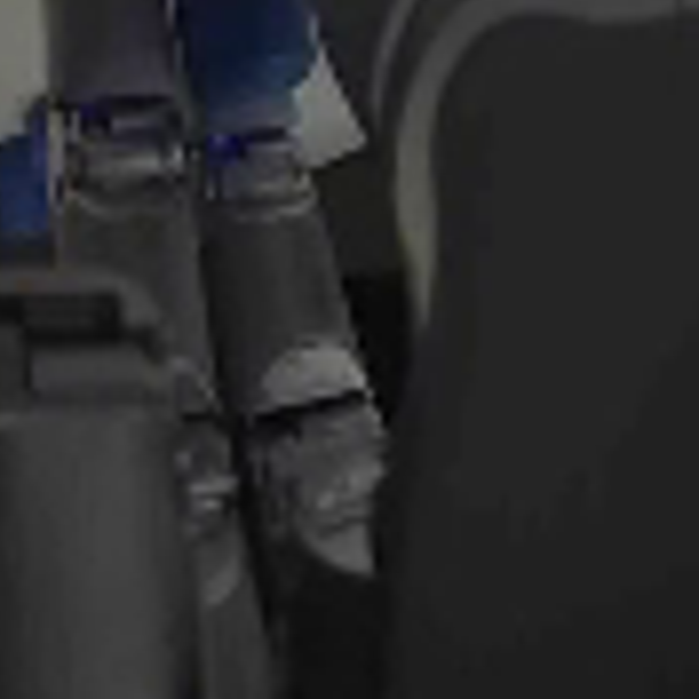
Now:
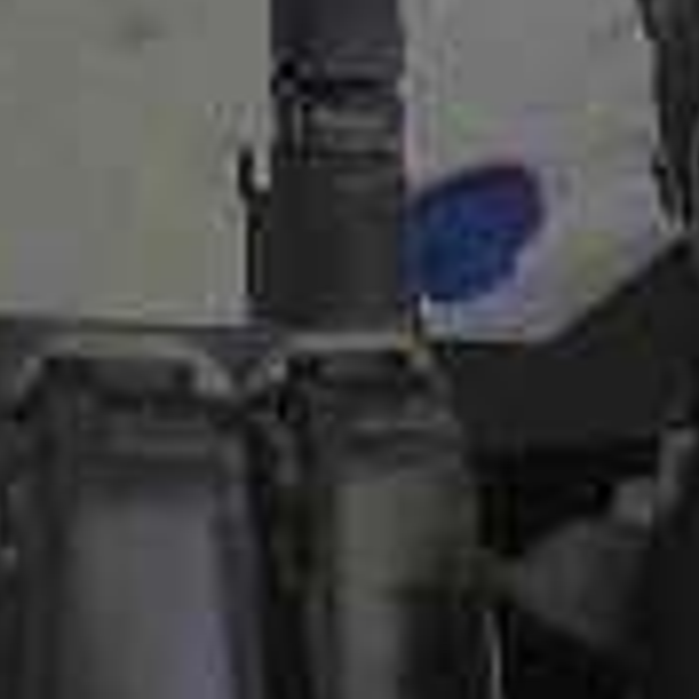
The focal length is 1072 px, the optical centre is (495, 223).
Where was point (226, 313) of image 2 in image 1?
out of view
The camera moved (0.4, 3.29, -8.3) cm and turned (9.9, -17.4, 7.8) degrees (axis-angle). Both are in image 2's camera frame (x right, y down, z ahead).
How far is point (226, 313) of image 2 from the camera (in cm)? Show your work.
Match in image 1: out of view, so can't triangulate
Depth ≈ 35.4 cm
